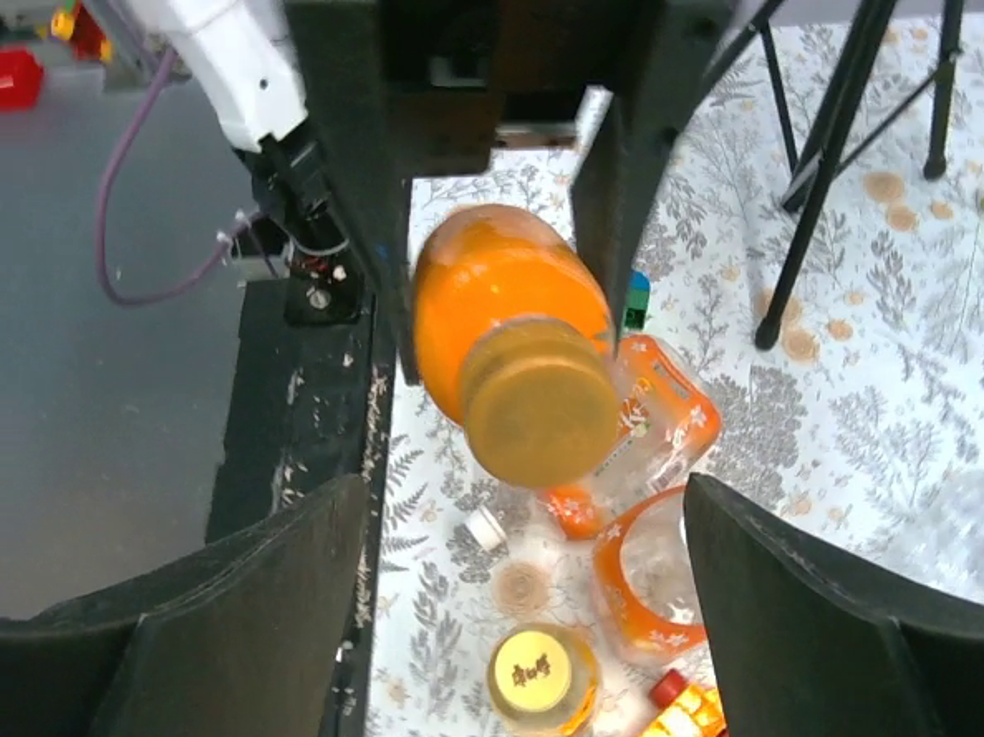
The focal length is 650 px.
If you read the image row by row starting at the bottom edge, which of the orange bottle near (x=514, y=335) or the white cap near (x=484, y=525) comes up first? The white cap
With only the camera's flash as light, would the white cap near (x=484, y=525) receive less flash light than the orange bottle near (x=514, y=335)? Yes
